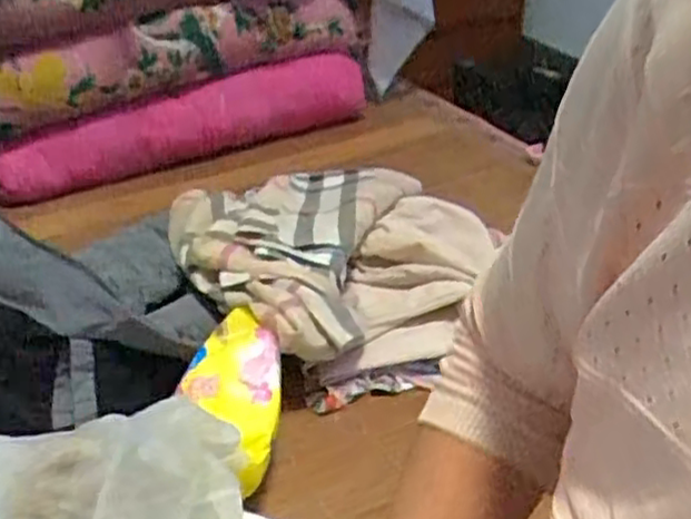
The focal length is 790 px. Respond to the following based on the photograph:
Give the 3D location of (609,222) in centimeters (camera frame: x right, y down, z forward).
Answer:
(8.5, -1.2, 25.6)

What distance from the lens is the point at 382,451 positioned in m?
0.737

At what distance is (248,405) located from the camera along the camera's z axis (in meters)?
0.660

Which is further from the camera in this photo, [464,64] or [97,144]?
[464,64]

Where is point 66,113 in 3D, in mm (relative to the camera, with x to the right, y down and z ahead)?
(-404, -212, 1141)

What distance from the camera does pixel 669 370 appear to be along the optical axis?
0.238 meters

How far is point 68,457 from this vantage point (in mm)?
572

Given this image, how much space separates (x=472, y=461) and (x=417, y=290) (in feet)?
1.519

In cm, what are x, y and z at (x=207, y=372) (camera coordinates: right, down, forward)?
(-11.8, 9.7, 67.9)

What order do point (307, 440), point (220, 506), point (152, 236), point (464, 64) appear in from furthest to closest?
point (464, 64) → point (152, 236) → point (307, 440) → point (220, 506)

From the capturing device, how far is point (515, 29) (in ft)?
7.701

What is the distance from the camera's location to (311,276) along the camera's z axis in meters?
0.782

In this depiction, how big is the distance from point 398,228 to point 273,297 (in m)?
0.212

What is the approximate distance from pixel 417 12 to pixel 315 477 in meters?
0.915

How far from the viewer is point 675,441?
23.3 cm

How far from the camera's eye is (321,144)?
1298 mm

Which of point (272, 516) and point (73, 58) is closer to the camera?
point (272, 516)

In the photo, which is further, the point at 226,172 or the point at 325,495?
the point at 226,172

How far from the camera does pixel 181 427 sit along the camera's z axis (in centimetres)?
56.5

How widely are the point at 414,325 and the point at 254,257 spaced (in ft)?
0.595

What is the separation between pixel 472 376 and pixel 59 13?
0.955 meters

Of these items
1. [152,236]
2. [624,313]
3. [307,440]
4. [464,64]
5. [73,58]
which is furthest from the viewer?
[464,64]
